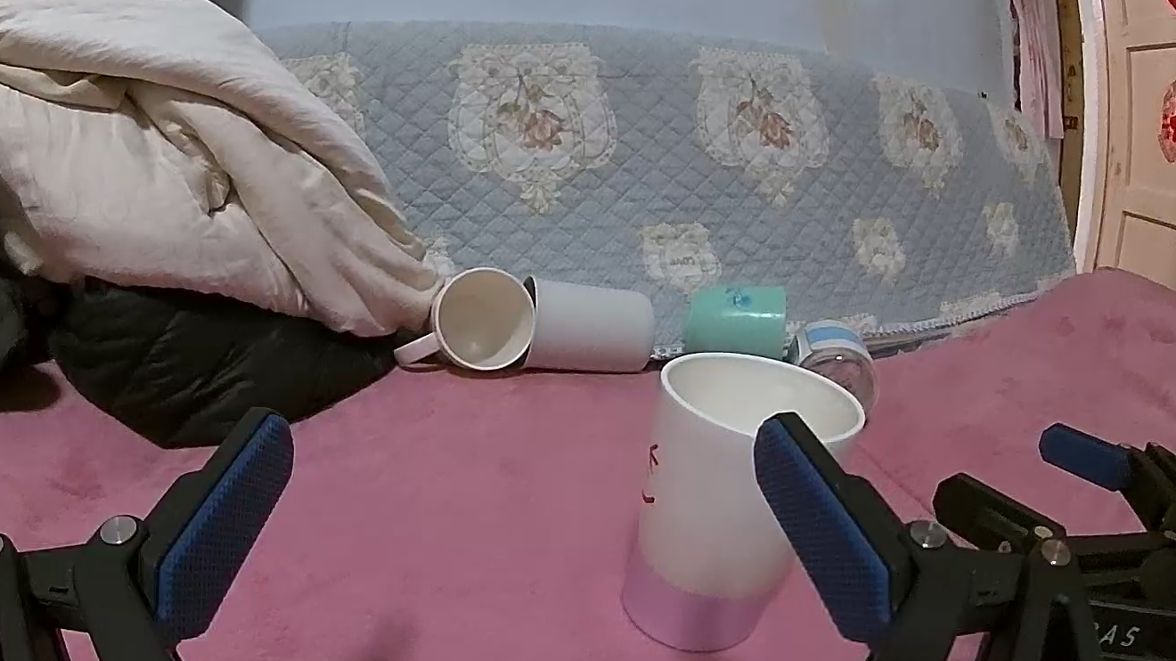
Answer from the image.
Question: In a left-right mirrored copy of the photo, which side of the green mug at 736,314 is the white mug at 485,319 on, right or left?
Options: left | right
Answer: right

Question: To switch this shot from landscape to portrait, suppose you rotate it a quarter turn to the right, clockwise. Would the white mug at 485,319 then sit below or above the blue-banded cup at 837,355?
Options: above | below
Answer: above

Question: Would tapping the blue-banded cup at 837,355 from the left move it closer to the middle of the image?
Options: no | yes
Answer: no

